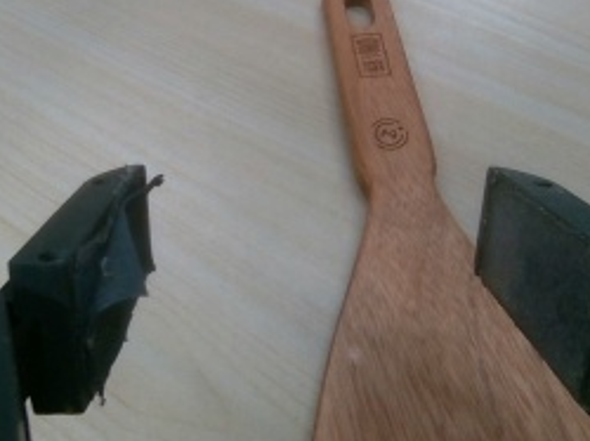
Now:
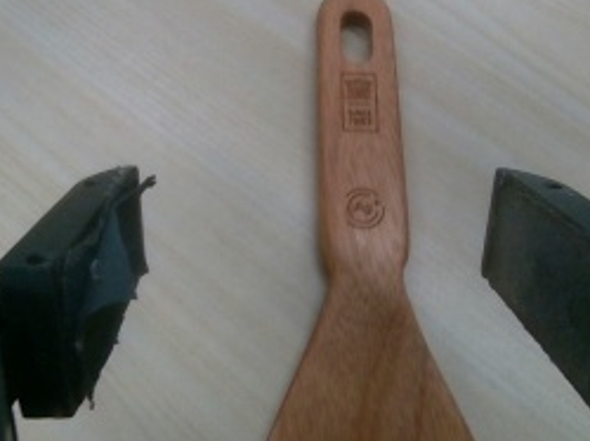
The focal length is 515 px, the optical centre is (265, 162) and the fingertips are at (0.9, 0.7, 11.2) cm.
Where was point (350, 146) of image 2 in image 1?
[368, 88]
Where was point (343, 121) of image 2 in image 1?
[359, 70]
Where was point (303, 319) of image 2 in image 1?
[348, 236]
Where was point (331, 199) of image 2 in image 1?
[359, 130]
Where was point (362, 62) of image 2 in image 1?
[367, 26]
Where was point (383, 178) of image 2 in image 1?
[402, 108]
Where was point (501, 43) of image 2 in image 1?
[484, 5]
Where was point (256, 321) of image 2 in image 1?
[306, 244]
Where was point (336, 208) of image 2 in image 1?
[365, 137]
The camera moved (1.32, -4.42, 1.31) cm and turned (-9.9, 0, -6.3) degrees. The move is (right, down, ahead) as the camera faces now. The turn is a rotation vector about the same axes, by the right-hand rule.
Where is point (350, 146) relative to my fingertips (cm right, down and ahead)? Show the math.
In image 1: (368, 88)
Lens distortion: small
With the camera's turn undone = (368, 88) rotated by (9.9, 0, 6.3) degrees = (385, 7)
Disparity in y = 7 − 146 = -139 px
Pixels from centre = 7 − 162 = -155 px
Depth = (focal length × move down − pixels from centre × move ahead) / disparity = (515 × (-4.42) − (-155) × 1.31) / (-139) = (-2276.3 − (-203.05)) / (-139) = -2073.25 / (-139) = 14.9 cm
Right of the camera = (x − centre x) × depth / focal length = (350 − 265) × 14.9 / 515 = 2.5 cm
Down from the camera = (y − centre y) × depth / focal length = (146 − 162) × 14.9 / 515 = -0.5 cm
Offset = (right, down, depth) − fingertips = (2.5, -0.5, 14.9) − (0.9, 0.7, 11.2) = (1.6, -1.2, 3.7) cm
Is that point where the fingertips would close? no
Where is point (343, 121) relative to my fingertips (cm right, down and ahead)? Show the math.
In image 1: (359, 70)
Lens distortion: small
With the camera's turn undone = (359, 70) rotated by (9.9, 0, 6.3) degrees = (378, -14)
Disparity in y = -14 − 121 = -135 px
Pixels from centre = -14 − 162 = -176 px
Depth = (focal length × move down − pixels from centre × move ahead) / disparity = (515 × (-4.42) − (-176) × 1.31) / (-135) = (-2276.3 − (-230.56)) / (-135) = -2045.74 / (-135) = 15.2 cm
Right of the camera = (x − centre x) × depth / focal length = (343 − 265) × 15.2 / 515 = 2.3 cm
Down from the camera = (y − centre y) × depth / focal length = (121 − 162) × 15.2 / 515 = -1.2 cm
Offset = (right, down, depth) − fingertips = (2.3, -1.2, 15.2) − (0.9, 0.7, 11.2) = (1.4, -1.9, 4.0) cm
Is that point where the fingertips would close? no
